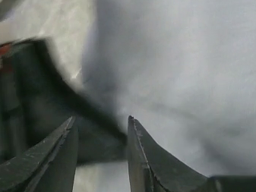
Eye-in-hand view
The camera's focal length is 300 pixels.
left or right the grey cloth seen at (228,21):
Right.
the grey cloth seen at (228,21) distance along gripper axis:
6.7cm.
